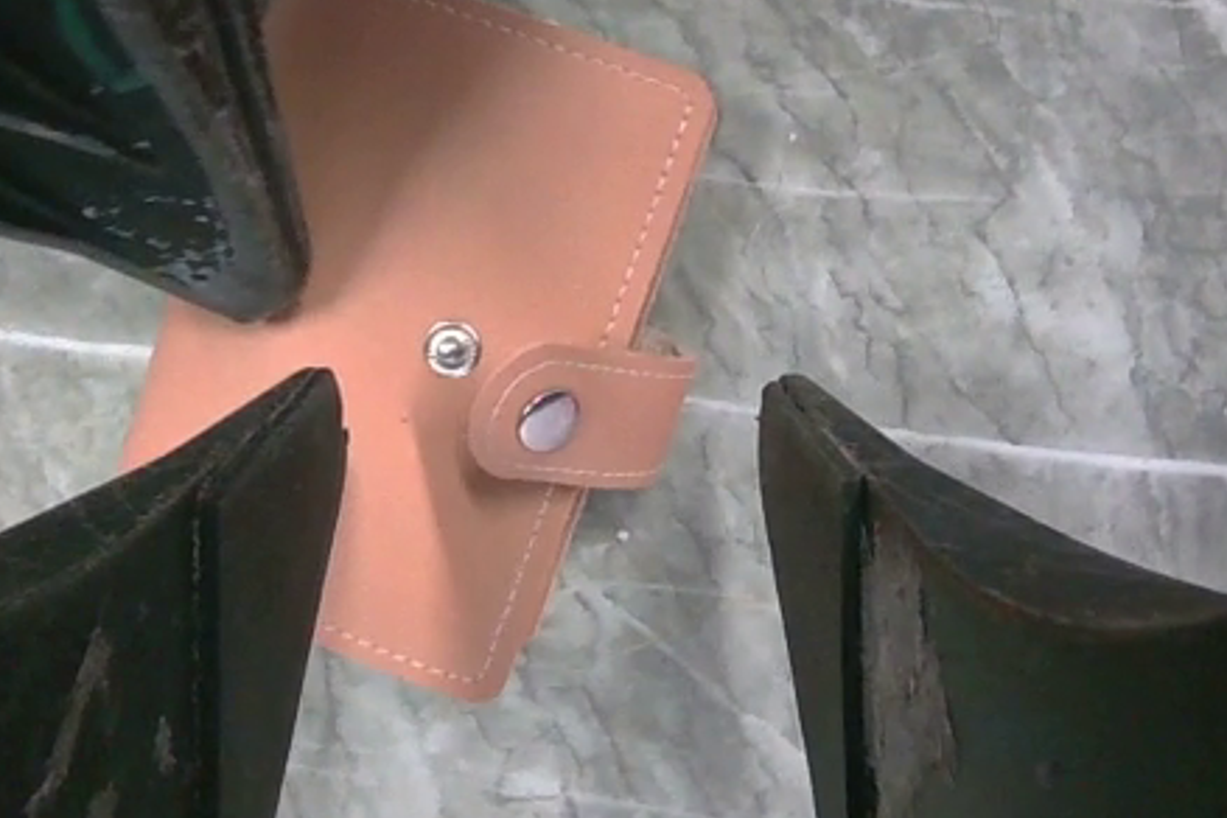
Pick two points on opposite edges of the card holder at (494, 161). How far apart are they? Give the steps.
Real size ≈ 10.2 cm
Edges: (330, 644), (538, 20)
Size in the image = √((538 - 330)² + (644 - 20)²) = 658 px
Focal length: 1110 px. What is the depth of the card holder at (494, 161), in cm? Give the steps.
Distance from the camera = focal length × real size / size in the image = 1110 × 10.2 / 658 = 17.2 cm
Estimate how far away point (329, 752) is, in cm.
19.9
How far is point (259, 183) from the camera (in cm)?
14.5
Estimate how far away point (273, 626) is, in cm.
10.9
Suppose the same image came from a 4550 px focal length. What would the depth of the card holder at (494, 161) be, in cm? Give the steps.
Distance from the camera = focal length × real size / size in the image = 4550 × 10.2 / 658 = 70.5 cm
